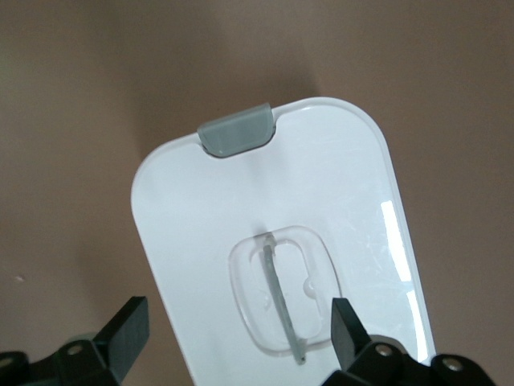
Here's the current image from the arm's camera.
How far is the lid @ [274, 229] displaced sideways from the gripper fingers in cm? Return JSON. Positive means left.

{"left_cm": -2.3}

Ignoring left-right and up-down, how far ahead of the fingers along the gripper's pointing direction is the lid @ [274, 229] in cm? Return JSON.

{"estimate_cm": 11.7}

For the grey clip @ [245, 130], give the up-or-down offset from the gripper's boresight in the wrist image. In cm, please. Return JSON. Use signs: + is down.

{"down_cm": -10.9}

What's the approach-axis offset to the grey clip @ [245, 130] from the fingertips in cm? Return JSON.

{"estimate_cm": 10.8}

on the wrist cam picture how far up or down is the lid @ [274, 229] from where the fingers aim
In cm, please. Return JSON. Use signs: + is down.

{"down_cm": -2.3}

